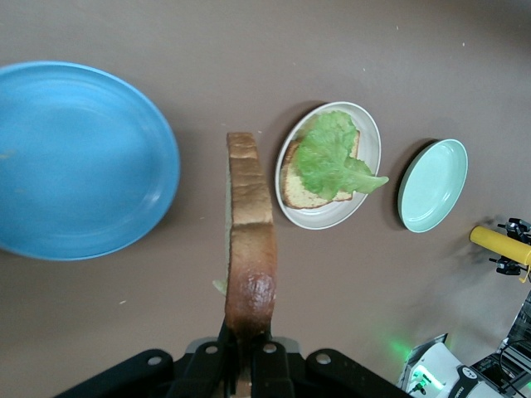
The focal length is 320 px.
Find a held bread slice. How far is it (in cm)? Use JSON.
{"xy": [250, 241], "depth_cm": 12.4}
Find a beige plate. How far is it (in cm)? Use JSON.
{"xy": [372, 143], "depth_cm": 54.2}
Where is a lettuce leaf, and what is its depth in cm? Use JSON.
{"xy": [330, 157], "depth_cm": 45.8}
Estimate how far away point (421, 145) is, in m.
0.62
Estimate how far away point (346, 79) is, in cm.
47.9
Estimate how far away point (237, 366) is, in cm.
12.9
